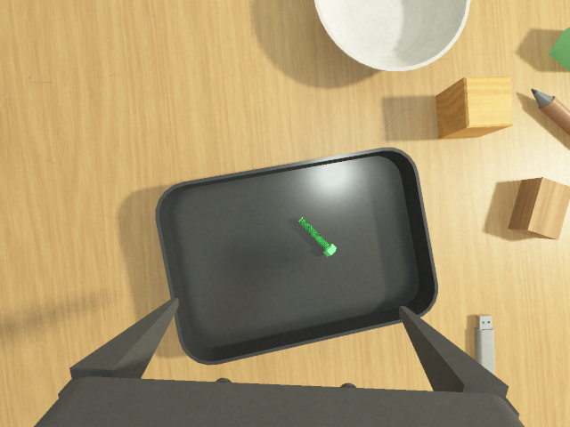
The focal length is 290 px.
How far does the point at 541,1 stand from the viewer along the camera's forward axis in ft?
0.906

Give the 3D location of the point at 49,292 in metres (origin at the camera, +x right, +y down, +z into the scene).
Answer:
(-0.191, 0.064, 0.239)

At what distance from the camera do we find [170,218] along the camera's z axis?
9.60 inches

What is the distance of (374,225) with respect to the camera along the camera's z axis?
10.21 inches

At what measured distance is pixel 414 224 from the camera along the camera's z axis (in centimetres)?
25.4

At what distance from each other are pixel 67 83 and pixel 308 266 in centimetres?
25.0

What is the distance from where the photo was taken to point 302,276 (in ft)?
0.832

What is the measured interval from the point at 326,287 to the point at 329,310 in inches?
0.81

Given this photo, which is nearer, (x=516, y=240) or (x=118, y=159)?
(x=118, y=159)

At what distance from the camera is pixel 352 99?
26.0 cm

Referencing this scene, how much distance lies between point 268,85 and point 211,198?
10.9cm

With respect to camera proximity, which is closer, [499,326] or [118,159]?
[118,159]

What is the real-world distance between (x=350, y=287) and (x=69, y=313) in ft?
0.770

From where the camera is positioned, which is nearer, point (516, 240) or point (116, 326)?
point (116, 326)

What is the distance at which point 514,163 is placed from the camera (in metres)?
0.274

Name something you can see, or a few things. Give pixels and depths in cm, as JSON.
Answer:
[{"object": "block", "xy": [540, 208], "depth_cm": 25.4}, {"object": "tray", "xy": [280, 269], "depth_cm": 25.2}, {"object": "plug", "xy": [484, 342], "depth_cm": 26.3}, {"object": "bowl", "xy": [394, 29], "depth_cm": 25.9}, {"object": "bolt", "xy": [318, 237], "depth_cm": 24.7}, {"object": "cube", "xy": [474, 108], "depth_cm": 22.9}]

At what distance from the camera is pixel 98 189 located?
0.793ft

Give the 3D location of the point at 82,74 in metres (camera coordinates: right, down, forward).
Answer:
(-0.166, -0.114, 0.240)
